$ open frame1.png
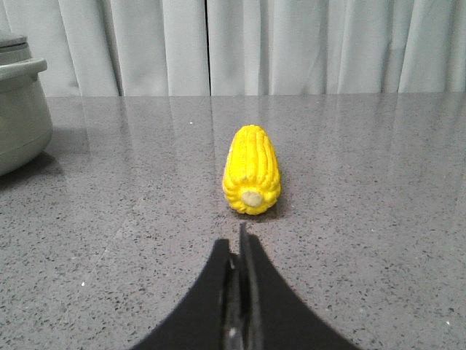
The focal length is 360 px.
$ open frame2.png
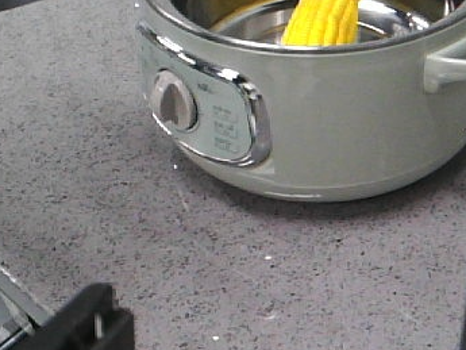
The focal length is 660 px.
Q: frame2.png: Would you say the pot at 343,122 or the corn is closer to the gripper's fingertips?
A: pot
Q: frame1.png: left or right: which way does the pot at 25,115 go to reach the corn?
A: right
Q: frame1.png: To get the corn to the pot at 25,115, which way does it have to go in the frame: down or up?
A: up
